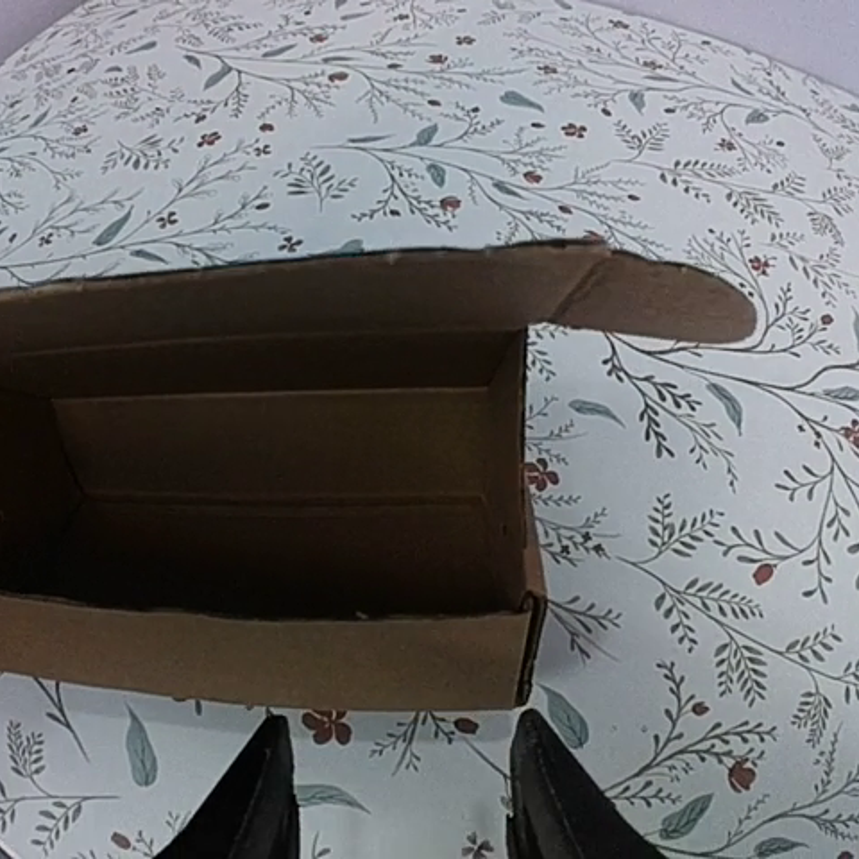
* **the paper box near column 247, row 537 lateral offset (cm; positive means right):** -5.5
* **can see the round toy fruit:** false
